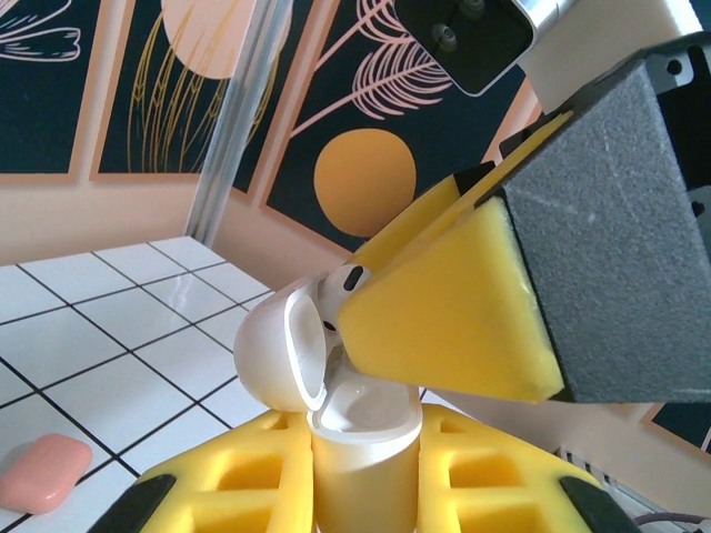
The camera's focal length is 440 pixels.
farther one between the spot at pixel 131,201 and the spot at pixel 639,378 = spot at pixel 131,201
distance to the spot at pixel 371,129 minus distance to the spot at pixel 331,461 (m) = 0.630
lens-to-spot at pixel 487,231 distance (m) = 0.067
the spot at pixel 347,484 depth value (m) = 0.073
